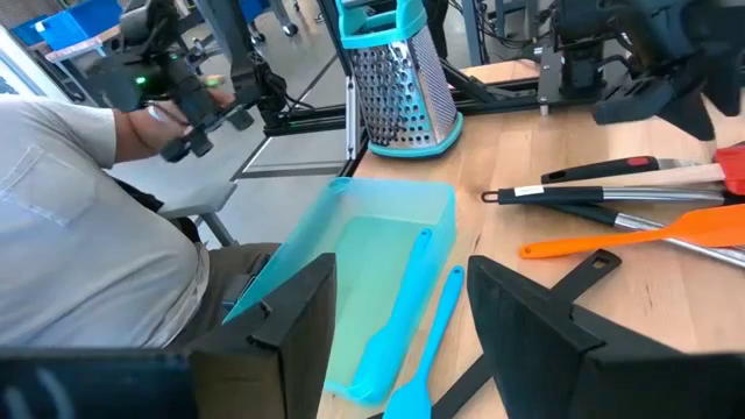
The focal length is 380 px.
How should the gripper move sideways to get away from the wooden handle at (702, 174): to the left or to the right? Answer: left
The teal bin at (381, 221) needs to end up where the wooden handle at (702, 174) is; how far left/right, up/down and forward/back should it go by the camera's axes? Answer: 12.9 in to the right, 2.2 in up, 5.9 in back
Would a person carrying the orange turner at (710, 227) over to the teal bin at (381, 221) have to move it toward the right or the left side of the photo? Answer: left
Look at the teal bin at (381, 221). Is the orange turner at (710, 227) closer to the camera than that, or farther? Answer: closer
